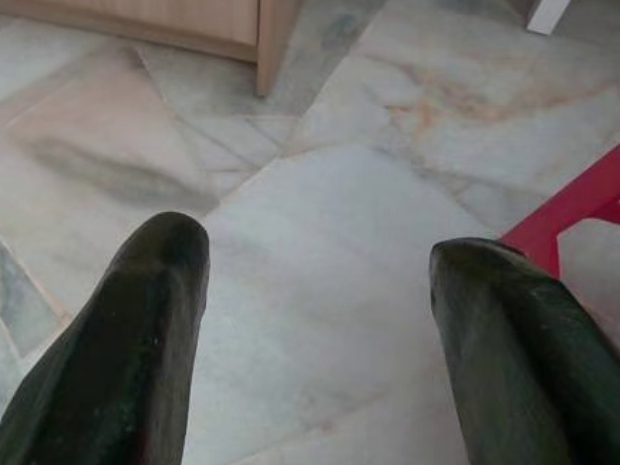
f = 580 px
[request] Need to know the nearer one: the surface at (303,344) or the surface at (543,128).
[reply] the surface at (303,344)
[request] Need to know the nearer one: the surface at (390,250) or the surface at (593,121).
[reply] the surface at (390,250)
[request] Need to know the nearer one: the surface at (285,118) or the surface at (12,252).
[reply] the surface at (12,252)
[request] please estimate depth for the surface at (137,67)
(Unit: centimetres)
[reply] 80.3 centimeters
